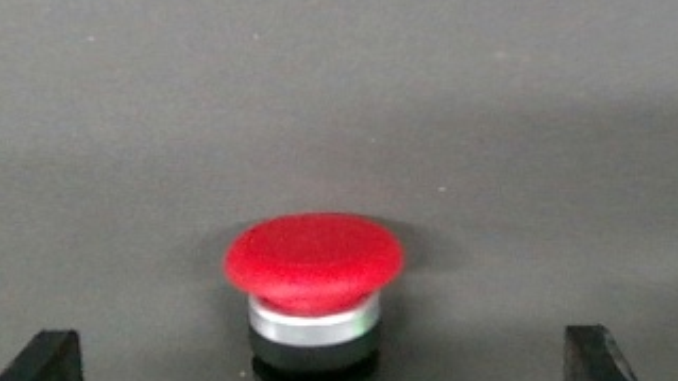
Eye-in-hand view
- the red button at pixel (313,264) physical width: 3.9 centimetres
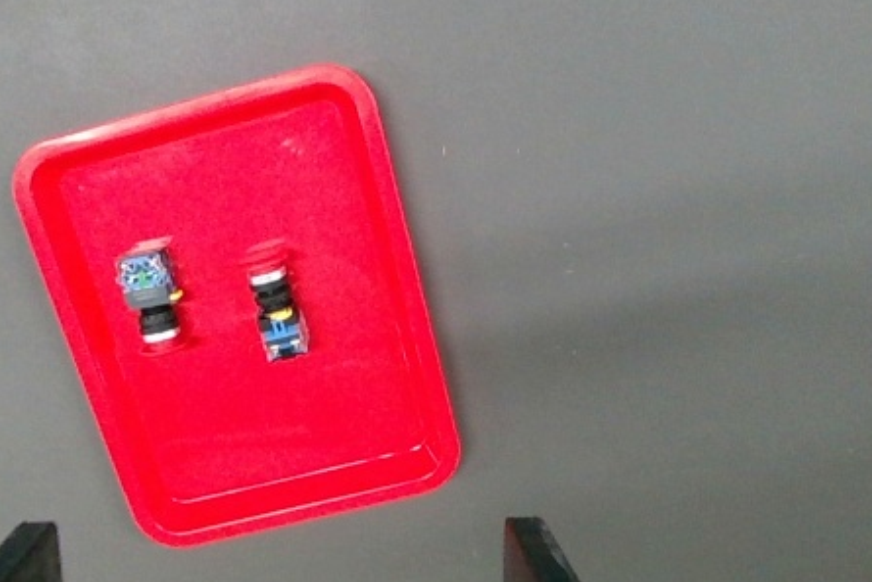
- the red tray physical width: 26.8 centimetres
